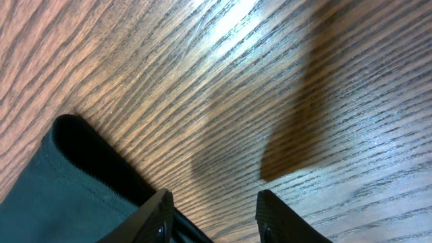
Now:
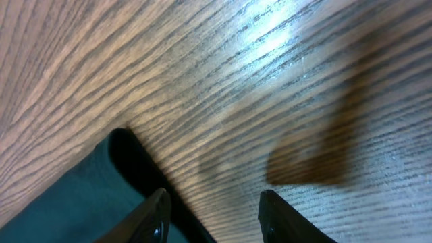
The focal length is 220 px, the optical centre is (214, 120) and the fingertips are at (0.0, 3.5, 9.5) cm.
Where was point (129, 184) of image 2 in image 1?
[83, 171]
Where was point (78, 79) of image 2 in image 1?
[13, 68]
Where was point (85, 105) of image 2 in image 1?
[27, 96]
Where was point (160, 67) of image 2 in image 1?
[94, 41]
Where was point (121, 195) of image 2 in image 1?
[81, 184]
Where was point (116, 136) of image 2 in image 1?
[62, 123]
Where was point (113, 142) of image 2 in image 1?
[58, 130]
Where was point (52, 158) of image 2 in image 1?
[8, 160]
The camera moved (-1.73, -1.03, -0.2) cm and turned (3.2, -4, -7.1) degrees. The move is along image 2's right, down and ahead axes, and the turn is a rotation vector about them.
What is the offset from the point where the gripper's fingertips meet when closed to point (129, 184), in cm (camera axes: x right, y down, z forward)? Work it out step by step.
Match in image 1: (83, 171)
Lens distortion: small
Corrected for the turn = (83, 171) rotated by (-3.2, 4, 7.1) degrees = (96, 167)
Shift in x = 96 - 129 = -33 px
Pixels from centre = 96 - 214 = -118 px
Depth = (focal length * move right - pixels from centre * move ahead) / shift = (220 * (-1.73) - (-118) * (-0.2)) / (-33) = (-380.6 - 23.6) / (-33) = -404.2 / (-33) = 12.2 cm
Right of the camera = (x - centre x) * depth / focal length = (129 - 214) * 12.2 / 220 = -4.7 cm
Down from the camera = (y - centre y) * depth / focal length = (184 - 120) * 12.2 / 220 = 3.5 cm
Offset = (right, down, depth) - fingertips = (-4.7, 3.5, 12.2) - (0.0, 3.5, 9.5) = (-4.7, 0.0, 2.7) cm
Between the fingers? no
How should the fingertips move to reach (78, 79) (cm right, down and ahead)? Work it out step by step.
Match in image 1: (13, 68)
Lens distortion: small
Corrected for the turn = (13, 68) rotated by (-3.2, 4, 7.1) degrees = (48, 62)
Shift in x = 48 - 78 = -30 px
Pixels from centre = 48 - 214 = -166 px
Depth = (focal length * move right - pixels from centre * move ahead) / shift = (220 * (-1.73) - (-166) * (-0.2)) / (-30) = (-380.6 - 33.2) / (-30) = -413.8 / (-30) = 13.8 cm
Right of the camera = (x - centre x) * depth / focal length = (78 - 214) * 13.8 / 220 = -8.5 cm
Down from the camera = (y - centre y) * depth / focal length = (79 - 120) * 13.8 / 220 = -2.6 cm
Offset = (right, down, depth) - fingertips = (-8.5, -2.6, 13.8) - (0.0, 3.5, 9.5) = (-8.5, -6.1, 4.3) cm
Between the fingers? no
